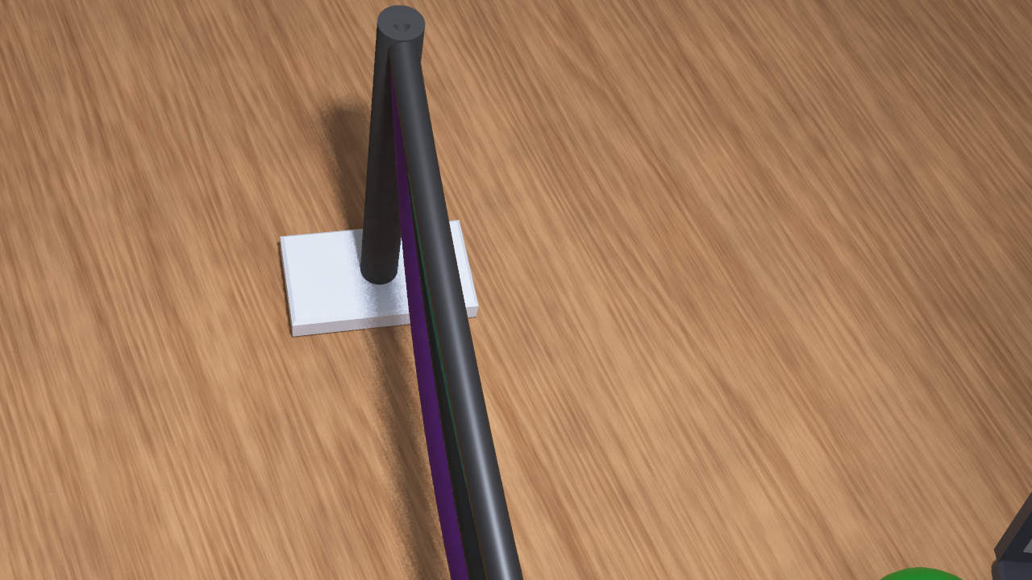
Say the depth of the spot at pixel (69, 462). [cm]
The camera is 64.5 cm from the spot at pixel (69, 462).
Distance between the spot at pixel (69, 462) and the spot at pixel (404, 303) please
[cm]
~18.5 cm
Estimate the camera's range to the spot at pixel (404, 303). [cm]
About 70.2 cm.
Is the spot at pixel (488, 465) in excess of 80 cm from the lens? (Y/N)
N.
